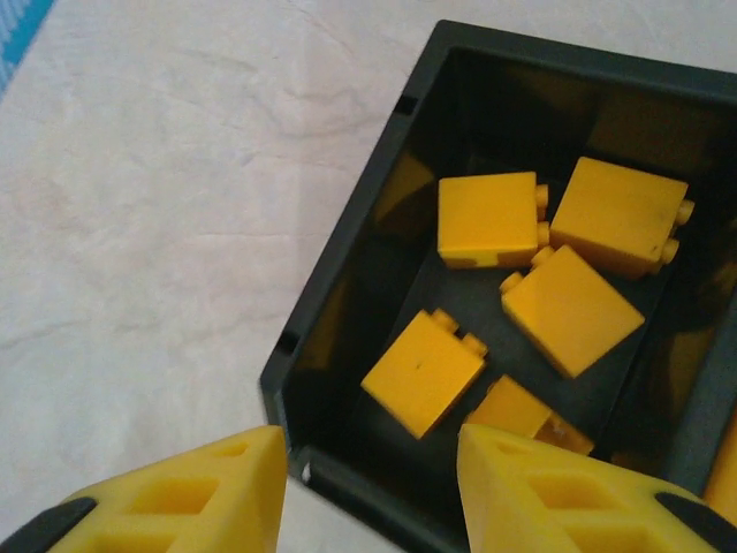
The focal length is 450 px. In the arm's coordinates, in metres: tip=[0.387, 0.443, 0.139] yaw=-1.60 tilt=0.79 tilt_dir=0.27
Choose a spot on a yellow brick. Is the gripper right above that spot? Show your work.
Yellow brick: pixel (428, 368)
Going straight down, the gripper lands at: (435, 432)
Error right in the image ≈ -0.002 m
Error up in the image ≈ 0.024 m
Image right, in the arm's axes = (cos(yaw), sin(yaw)) = (cos(-1.60), sin(-1.60)) = (-0.029, -1.000)
Image up, in the arm's axes = (-sin(yaw), cos(yaw)) = (1.000, -0.029)
Move = error right * image right + error up * image up = -0.002 * (-0.029, -1.000) + 0.024 * (1.000, -0.029) = (0.024, 0.001) m
Goal = tip + move = (0.387, 0.443) + (0.024, 0.001) = (0.411, 0.444) m
Length of the move = sqrt(0.024^2 + 0.001^2) = 0.024 m
Lined up (within 0.02 m)? 0.024 >= 0.02, so no
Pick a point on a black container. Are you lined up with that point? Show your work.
Black container: pixel (495, 100)
Going straight down, the gripper lands at: (435, 432)
Error right in the image ≈ 0.033 m
Error up in the image ≈ 0.123 m
Image right, in the arm's axes = (cos(yaw), sin(yaw)) = (cos(-1.60), sin(-1.60)) = (-0.029, -1.000)
Image up, in the arm's axes = (-sin(yaw), cos(yaw)) = (1.000, -0.029)
Move = error right * image right + error up * image up = 0.033 * (-0.029, -1.000) + 0.123 * (1.000, -0.029) = (0.122, -0.037) m
Goal = tip + move = (0.387, 0.443) + (0.122, -0.037) = (0.509, 0.406) m
Length of the move = sqrt(0.122^2 + (-0.037)^2) = 0.127 m
Lined up (within 0.02 m)? 0.127 >= 0.02, so no
